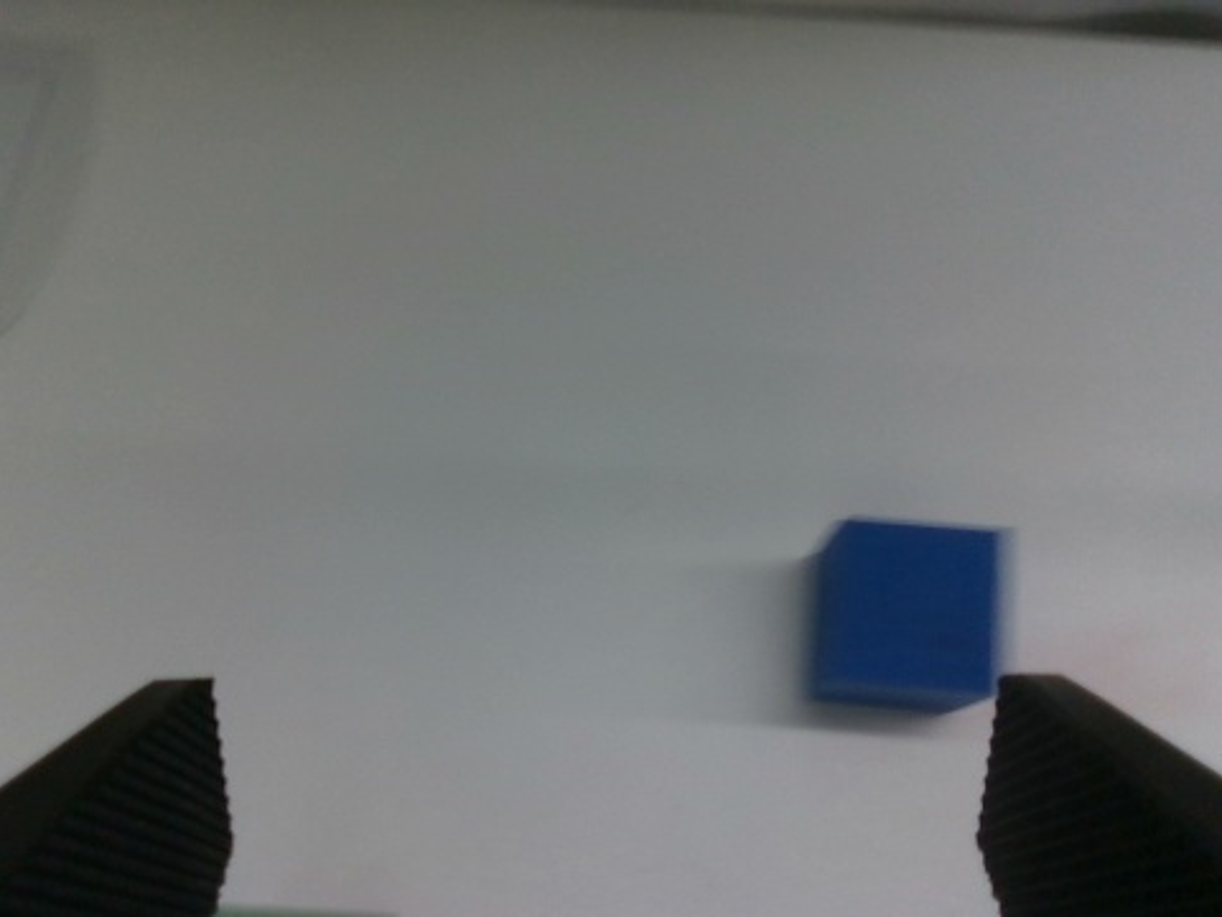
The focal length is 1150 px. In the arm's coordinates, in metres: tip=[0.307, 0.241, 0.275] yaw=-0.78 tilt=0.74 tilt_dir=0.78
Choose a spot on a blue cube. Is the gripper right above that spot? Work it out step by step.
Blue cube: pixel (905, 589)
Going straight down, the gripper lands at: (570, 887)
Offset right in the image ~ 0.101 m
Offset up in the image ~ 0.083 m
Image right, in the arm's axes = (cos(yaw), sin(yaw)) = (cos(-0.78), sin(-0.78)) = (0.711, -0.703)
Image up, in the arm's axes = (-sin(yaw), cos(yaw)) = (0.703, 0.711)
Move = offset right * image right + offset up * image up = 0.101 * (0.711, -0.703) + 0.083 * (0.703, 0.711) = (0.130, -0.012) m
Target = tip + move = (0.307, 0.241) + (0.130, -0.012) = (0.437, 0.229) m
Distance to move = sqrt(0.130**2 + (-0.012)**2) = 0.131 m
Lined up (within 0.02 m)? 0.131 >= 0.02, so no
